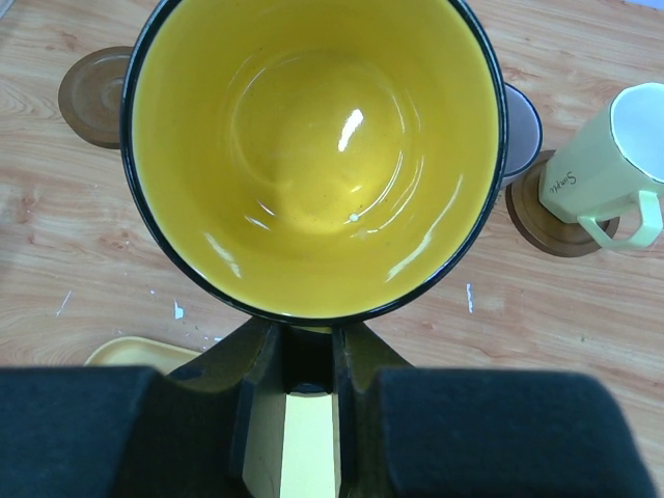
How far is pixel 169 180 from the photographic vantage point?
0.103 meters

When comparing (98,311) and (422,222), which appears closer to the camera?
(422,222)

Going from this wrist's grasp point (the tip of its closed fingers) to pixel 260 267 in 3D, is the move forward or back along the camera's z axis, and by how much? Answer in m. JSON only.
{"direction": "back", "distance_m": 0.036}

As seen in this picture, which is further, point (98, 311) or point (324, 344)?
point (98, 311)

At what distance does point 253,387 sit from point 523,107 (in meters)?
0.331

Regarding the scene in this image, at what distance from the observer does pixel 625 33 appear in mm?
472

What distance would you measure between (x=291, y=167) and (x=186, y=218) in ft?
0.131

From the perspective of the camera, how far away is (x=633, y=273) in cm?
38.1

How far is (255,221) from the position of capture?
126 mm

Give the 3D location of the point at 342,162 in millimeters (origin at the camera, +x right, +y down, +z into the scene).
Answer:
(4, -27, 131)

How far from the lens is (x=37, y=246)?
34.3cm

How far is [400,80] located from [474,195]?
4.3 cm

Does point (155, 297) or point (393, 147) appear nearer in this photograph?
point (393, 147)

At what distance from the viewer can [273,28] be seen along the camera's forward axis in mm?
110

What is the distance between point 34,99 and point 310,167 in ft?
1.290

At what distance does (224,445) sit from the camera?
2.18 inches

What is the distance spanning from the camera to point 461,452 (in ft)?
0.096

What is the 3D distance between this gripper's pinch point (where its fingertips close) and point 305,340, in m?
0.037

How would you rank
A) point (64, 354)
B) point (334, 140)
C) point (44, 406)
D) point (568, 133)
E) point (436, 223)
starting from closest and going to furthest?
point (44, 406) → point (436, 223) → point (334, 140) → point (64, 354) → point (568, 133)

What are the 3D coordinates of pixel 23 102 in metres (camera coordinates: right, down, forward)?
(-0.293, -0.138, 0.382)

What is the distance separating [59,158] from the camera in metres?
0.368

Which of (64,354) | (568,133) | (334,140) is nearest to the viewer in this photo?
(334,140)

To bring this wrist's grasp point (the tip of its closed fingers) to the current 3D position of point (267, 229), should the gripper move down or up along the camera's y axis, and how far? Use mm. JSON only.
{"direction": "up", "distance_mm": 25}

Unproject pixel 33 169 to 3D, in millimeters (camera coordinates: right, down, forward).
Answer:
(-269, -70, 363)

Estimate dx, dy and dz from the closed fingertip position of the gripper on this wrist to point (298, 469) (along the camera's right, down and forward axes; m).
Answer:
(-0.017, 0.151, 0.158)

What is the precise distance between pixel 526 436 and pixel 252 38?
113 millimetres

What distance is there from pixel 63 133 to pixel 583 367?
519 mm
